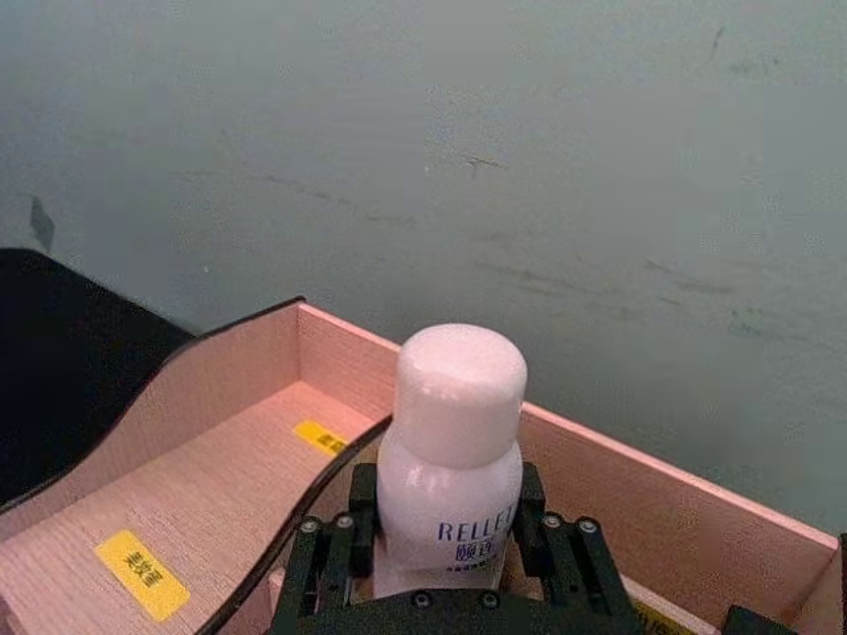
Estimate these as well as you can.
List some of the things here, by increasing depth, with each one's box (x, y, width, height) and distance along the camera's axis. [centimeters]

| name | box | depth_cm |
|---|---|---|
| yellow label sticker | [95, 530, 96, 92] | 20.3 |
| yellow label sticker | [294, 419, 53, 37] | 29.1 |

